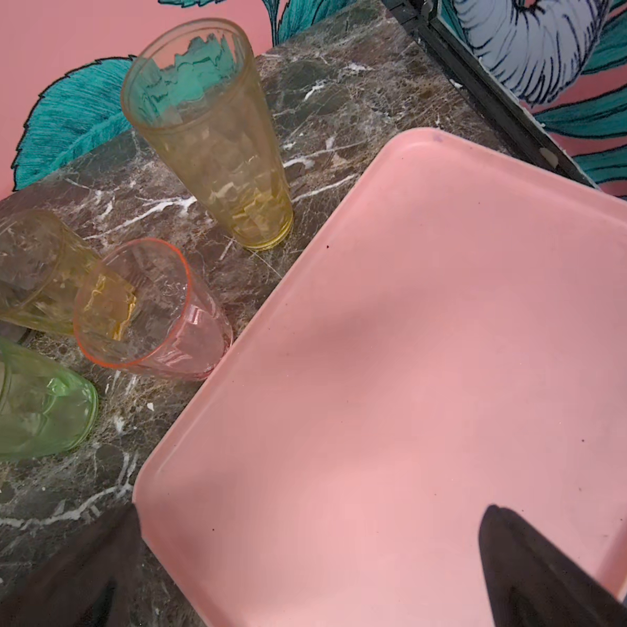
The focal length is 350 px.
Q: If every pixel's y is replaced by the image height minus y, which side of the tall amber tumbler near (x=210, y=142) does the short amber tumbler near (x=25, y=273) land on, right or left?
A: left
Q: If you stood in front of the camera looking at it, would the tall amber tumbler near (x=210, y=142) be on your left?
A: no
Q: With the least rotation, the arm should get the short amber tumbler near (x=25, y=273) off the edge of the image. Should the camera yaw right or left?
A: right
